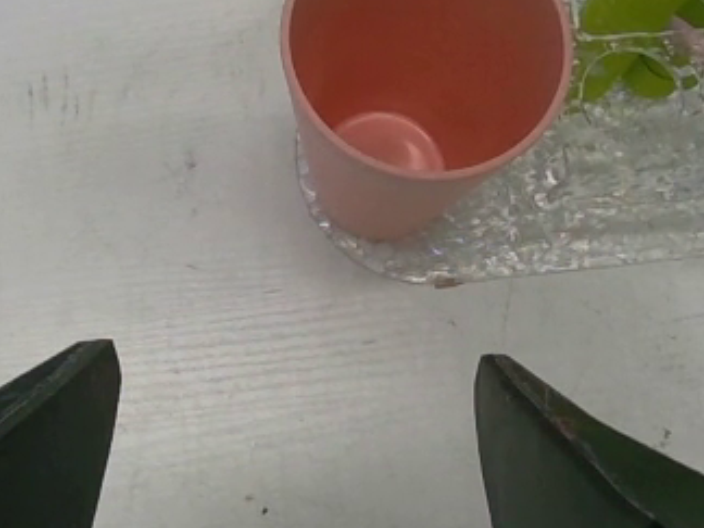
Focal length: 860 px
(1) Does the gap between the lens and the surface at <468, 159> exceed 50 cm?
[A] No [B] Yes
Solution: A
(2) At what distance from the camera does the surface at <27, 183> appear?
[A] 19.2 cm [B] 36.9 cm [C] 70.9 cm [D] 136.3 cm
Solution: B
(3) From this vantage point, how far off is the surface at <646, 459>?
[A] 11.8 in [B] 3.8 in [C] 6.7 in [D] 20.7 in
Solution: B
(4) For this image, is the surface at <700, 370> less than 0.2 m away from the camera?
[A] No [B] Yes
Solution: A
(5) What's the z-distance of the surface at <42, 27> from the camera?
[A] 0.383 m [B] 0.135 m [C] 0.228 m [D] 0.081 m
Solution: A
